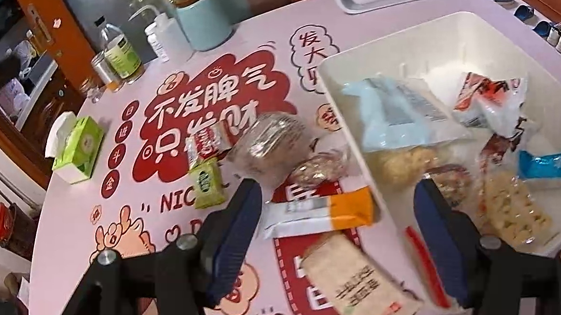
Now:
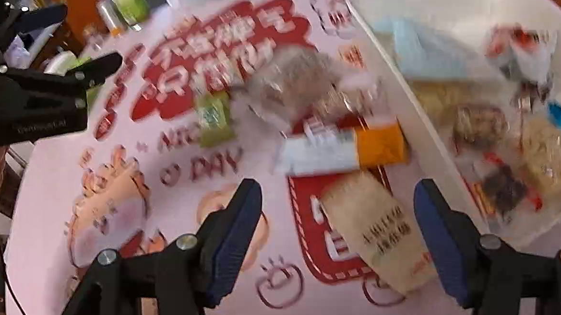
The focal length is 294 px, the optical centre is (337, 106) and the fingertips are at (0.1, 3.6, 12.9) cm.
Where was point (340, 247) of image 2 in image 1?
[320, 299]
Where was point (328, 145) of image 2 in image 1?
[305, 210]
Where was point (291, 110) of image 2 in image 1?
[272, 177]
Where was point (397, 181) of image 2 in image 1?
[367, 240]
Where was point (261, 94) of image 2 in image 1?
[245, 161]
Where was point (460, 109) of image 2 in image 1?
[424, 172]
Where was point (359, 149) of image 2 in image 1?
[332, 214]
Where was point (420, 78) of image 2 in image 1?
[383, 148]
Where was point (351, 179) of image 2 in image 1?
[327, 239]
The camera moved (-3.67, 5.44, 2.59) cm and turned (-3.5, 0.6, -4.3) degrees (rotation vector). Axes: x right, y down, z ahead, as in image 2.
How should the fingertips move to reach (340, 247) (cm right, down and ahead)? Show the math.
Match in image 1: (320, 299)
Lens distortion: too large to triangulate
Depth by eye: about 23.8 cm
Right of the camera: about 0.3 cm
Down from the camera: about 12.4 cm
From the fingertips = (right, down, depth) - fingertips = (0.3, 12.4, 23.8) - (0.1, 3.6, 12.9) = (0.2, 8.8, 10.9) cm
If I closed now, would that point be between the fingertips? no
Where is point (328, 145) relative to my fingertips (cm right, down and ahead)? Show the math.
Match in image 1: (305, 210)
Lens distortion: too large to triangulate
Depth by eye: about 28.6 cm
Right of the camera = (x - centre x) * depth / focal length = (328 - 337) * 28.6 / 294 = -0.9 cm
Down from the camera = (y - centre y) * depth / focal length = (145 - 106) * 28.6 / 294 = 3.8 cm
From the fingertips = (right, down, depth) - fingertips = (-0.9, 3.8, 28.6) - (0.1, 3.6, 12.9) = (-1.0, 0.2, 15.7) cm
If I closed now, would that point be between the fingertips? no
